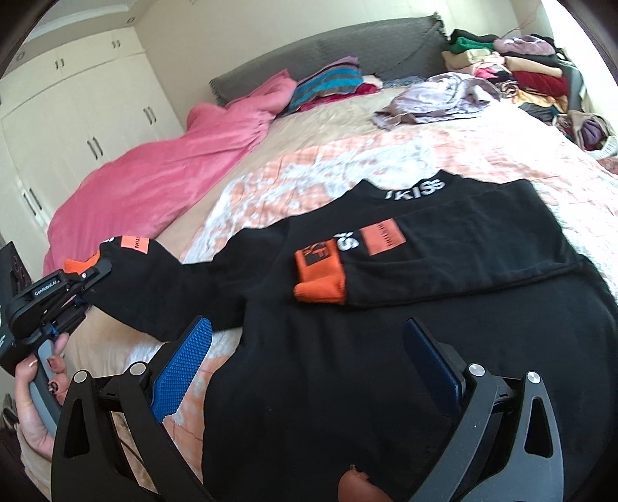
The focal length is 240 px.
how far behind the lilac garment near x=437, y=97, depth-wise, is the grey headboard near x=309, y=54? Use millimetres. No need to be exact.
Depth difference is 871 mm.

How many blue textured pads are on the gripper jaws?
Two

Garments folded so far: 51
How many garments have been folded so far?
51 garments

Estimate the true distance between the black sweater near x=348, y=348 and the pink duvet near x=162, y=170. Use millimetres. No need to be exact.
Somewhere around 743 mm.

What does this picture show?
A black long-sleeved top with orange and white details is spread out in front of a gripper, with a pink blanket and piles of clothes behind it.

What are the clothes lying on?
A bed

How far apart, point to point, are the orange-and-white patterned blanket near x=348, y=170 and the lilac garment near x=437, y=97? Use millimetres. No need to be exact.
They're about 501 mm apart.

